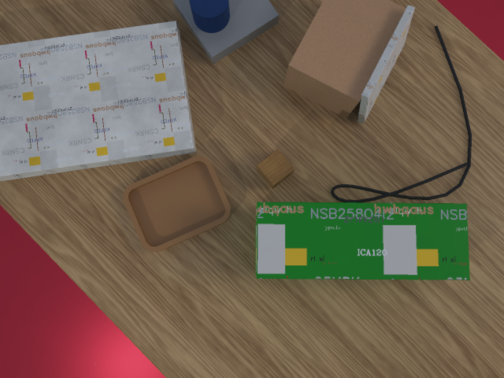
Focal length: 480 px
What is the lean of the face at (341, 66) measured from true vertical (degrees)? 90
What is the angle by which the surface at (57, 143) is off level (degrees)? 0
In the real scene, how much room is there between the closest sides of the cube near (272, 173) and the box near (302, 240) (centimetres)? 2.2
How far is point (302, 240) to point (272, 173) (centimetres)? 9.6
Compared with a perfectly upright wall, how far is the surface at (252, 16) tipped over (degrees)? 90
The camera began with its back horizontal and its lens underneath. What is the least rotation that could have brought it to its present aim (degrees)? 6
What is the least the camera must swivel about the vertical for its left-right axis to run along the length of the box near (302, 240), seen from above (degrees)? 0
